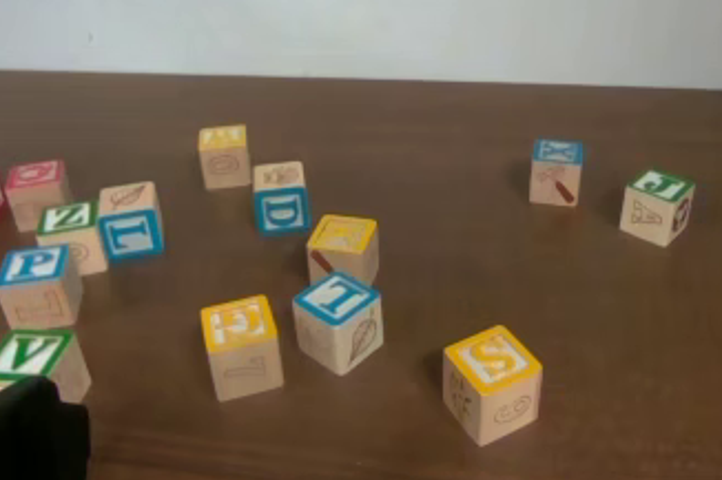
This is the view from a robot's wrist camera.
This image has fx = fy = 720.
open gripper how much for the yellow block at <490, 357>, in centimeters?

2.9 centimeters.

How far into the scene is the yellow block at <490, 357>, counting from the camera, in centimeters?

30.3 centimeters.

